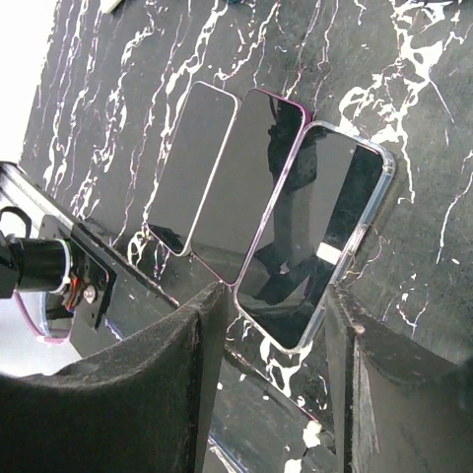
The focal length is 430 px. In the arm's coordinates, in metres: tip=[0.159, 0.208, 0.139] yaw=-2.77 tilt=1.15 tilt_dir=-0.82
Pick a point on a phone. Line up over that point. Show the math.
Phone: at (331, 189)
Where the gripper would land: (422, 293)
Error right in the image ≈ -0.053 m
Error up in the image ≈ 0.068 m
Image right, in the arm's axes = (cos(yaw), sin(yaw)) = (cos(-2.77), sin(-2.77)) = (-0.932, -0.363)
Image up, in the arm's axes = (-sin(yaw), cos(yaw)) = (0.363, -0.932)
Move = error right · image right + error up · image up = -0.053 · (-0.932, -0.363) + 0.068 · (0.363, -0.932) = (0.074, -0.044) m
Goal = tip + move = (0.159, 0.208) + (0.074, -0.044) = (0.233, 0.164) m
Distance to move = √(0.074² + (-0.044)²) = 0.086 m
Lined up before moving (within 0.02 m)? 0.086 ≥ 0.02, so no
